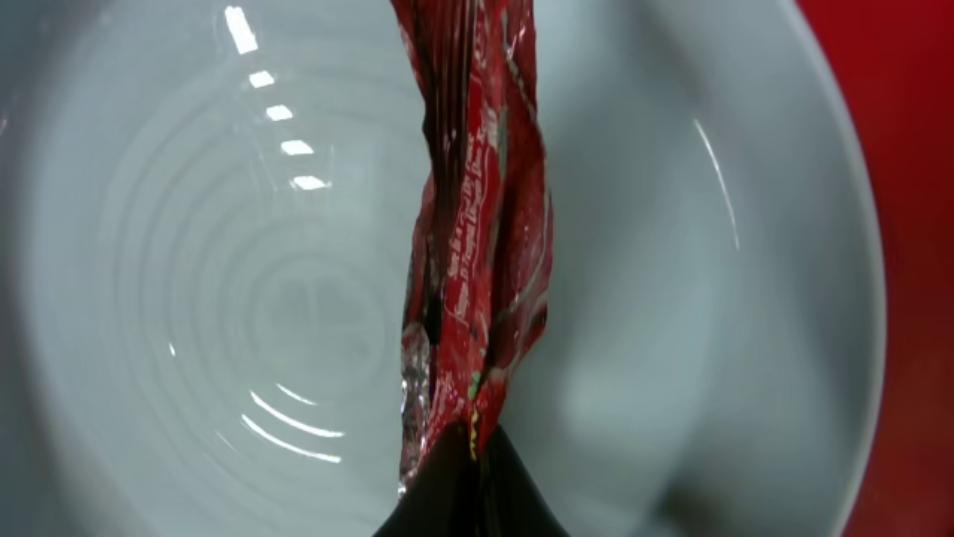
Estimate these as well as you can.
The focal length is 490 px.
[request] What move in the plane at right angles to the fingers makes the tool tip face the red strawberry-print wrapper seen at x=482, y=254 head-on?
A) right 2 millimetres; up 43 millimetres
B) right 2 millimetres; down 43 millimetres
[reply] A) right 2 millimetres; up 43 millimetres
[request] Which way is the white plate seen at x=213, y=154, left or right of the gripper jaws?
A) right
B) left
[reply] B) left
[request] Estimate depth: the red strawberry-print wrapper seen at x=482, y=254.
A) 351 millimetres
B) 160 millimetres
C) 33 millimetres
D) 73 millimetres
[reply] D) 73 millimetres
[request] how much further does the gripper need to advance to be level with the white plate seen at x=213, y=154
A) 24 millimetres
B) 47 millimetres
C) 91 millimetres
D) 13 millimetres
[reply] A) 24 millimetres
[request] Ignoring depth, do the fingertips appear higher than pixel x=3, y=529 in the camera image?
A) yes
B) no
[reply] A) yes
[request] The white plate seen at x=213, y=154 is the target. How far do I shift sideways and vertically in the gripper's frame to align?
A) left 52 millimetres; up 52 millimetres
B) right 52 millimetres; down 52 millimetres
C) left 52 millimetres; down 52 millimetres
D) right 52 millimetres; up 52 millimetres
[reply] A) left 52 millimetres; up 52 millimetres
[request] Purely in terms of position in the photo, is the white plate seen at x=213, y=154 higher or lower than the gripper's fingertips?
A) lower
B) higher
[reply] B) higher
